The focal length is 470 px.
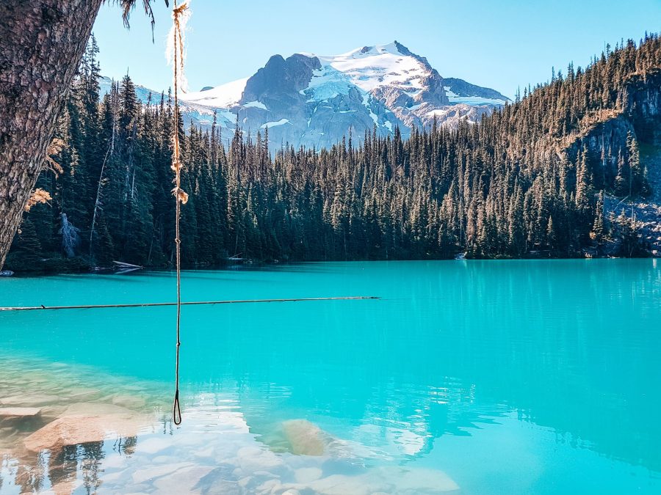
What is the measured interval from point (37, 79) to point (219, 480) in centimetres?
633

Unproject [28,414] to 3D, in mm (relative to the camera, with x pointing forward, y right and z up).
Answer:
(9234, -5916, -3278)

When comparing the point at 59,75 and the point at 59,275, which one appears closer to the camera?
the point at 59,75

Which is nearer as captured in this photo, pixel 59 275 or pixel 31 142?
pixel 31 142

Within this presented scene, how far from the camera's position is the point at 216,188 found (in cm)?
7606

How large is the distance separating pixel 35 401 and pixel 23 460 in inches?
142

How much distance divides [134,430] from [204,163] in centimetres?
7288

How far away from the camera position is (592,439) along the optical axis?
30.3ft

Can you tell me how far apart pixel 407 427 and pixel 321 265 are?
219 feet

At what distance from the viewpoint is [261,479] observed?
694cm

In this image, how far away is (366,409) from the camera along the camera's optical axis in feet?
35.2

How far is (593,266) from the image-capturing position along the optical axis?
73375 millimetres

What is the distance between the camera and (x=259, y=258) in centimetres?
7856

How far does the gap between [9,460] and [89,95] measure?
68336 mm

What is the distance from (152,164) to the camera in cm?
6650

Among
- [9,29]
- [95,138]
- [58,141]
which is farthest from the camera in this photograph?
[95,138]

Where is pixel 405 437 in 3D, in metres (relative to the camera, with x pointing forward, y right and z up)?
(9.09, 1.45, -3.67)

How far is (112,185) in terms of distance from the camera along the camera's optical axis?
186ft

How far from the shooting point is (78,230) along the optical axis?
52.1 meters

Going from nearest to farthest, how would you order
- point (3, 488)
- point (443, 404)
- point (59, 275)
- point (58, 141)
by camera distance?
point (3, 488) < point (443, 404) < point (58, 141) < point (59, 275)

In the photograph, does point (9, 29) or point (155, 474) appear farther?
point (155, 474)

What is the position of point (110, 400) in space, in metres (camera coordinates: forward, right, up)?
(10.54, -4.91, -3.43)

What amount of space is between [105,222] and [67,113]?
12.9m
